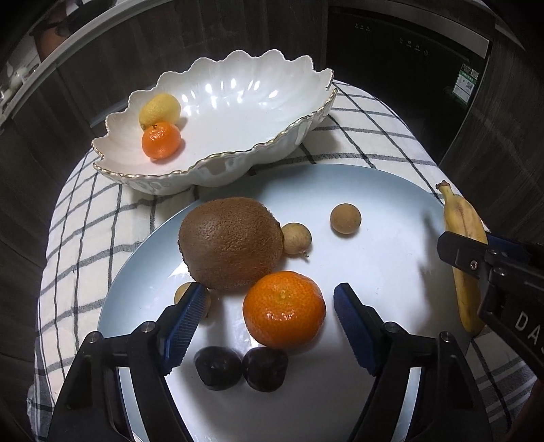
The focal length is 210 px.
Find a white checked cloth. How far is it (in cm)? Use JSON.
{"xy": [101, 221], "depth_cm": 19.0}
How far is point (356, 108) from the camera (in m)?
0.251
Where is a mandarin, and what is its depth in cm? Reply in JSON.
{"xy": [284, 310], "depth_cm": 9.5}
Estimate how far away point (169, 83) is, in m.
0.244
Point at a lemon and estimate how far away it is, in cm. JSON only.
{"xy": [163, 108], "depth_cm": 20.1}
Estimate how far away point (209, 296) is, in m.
0.131
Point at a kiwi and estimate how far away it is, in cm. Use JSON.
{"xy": [231, 240], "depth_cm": 10.8}
